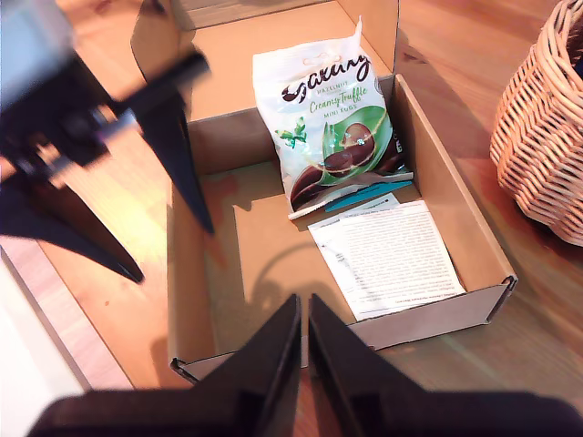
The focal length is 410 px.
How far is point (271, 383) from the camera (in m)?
0.080
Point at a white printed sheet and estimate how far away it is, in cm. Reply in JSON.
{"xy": [387, 256], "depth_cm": 32.2}
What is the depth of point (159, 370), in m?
0.294
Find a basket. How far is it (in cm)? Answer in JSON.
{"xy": [547, 127], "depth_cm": 25.2}
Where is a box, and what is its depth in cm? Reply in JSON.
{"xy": [428, 319], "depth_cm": 25.2}
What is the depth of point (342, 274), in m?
0.318
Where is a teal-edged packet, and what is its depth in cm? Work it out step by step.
Position in the image: (369, 193)
Edge pixels: (325, 210), (404, 180)
Size in pixels = √((404 - 325)² + (210 - 180)²) = 85 px
Real size ≈ 7.5 cm
Depth = focal length · real size / size in pixels = 410 · 7.5 / 85 = 36.2 cm
